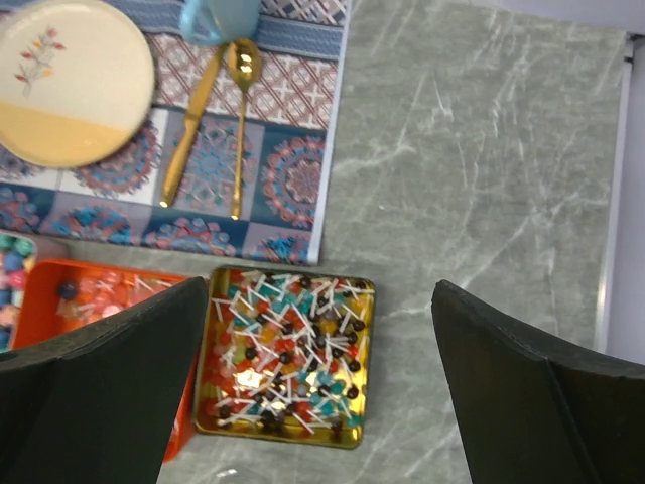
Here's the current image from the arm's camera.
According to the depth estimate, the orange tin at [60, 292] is 44.4cm from the camera.
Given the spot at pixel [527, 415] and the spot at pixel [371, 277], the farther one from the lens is the spot at pixel [371, 277].
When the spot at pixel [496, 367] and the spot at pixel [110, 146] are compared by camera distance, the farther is the spot at pixel [110, 146].
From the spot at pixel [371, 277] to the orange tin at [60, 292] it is 35.3cm.
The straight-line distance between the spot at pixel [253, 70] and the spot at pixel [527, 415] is 46.9cm.
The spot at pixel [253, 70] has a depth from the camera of 46.2cm.
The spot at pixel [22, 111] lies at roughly 46.3cm from the camera.
